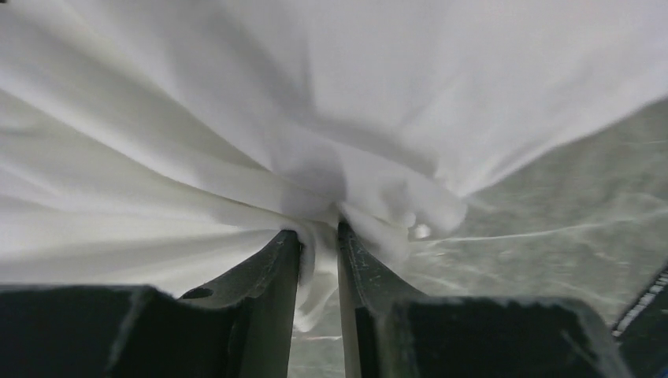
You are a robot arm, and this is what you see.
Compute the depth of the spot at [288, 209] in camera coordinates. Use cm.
I'd estimate 14.0 cm.

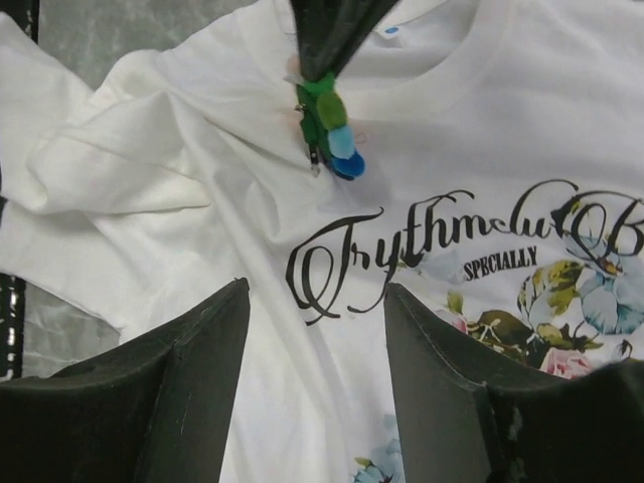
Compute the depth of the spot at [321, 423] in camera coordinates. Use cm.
I'd estimate 22.3 cm.

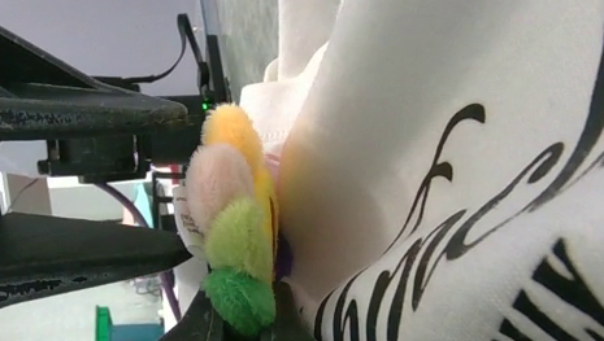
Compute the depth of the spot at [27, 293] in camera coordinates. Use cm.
I'd estimate 12.3 cm.

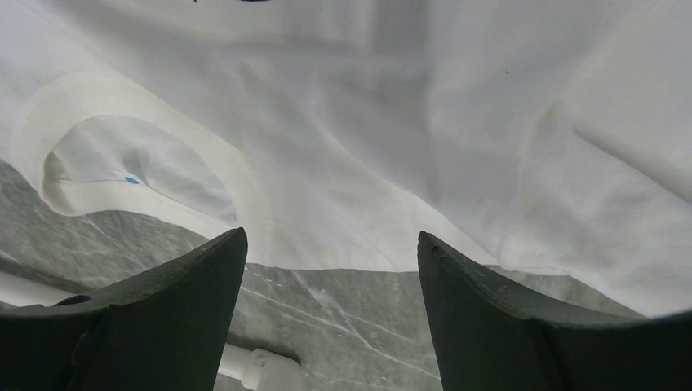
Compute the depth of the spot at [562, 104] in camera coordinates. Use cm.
I'd estimate 14.6 cm.

